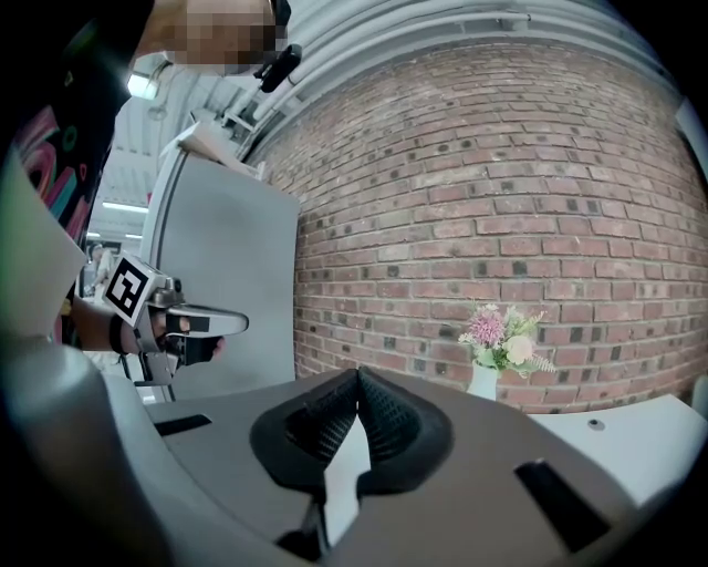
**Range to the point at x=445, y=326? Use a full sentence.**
The image puts the point at x=445, y=326 at a depth of 0.454 meters.

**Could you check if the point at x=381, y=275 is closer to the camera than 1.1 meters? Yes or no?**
yes

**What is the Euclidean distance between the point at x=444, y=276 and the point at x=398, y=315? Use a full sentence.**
The 3D distance between the point at x=444, y=276 and the point at x=398, y=315 comes to 0.187 meters.

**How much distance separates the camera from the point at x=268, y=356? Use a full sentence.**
The estimated depth of the point at x=268, y=356 from the camera is 0.612 meters.

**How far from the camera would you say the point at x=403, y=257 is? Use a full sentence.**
Seen from the camera, the point at x=403, y=257 lies at a depth of 0.532 meters.

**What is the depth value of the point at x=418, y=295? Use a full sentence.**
The z-distance from the camera to the point at x=418, y=295 is 0.501 meters.

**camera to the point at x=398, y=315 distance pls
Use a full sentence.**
The distance between the lens and the point at x=398, y=315 is 0.534 meters.

